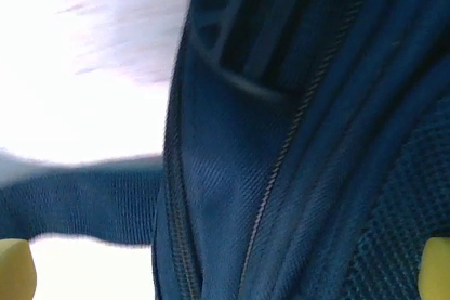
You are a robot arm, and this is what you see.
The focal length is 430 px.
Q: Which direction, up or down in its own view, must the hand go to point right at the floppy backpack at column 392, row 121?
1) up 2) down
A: 1
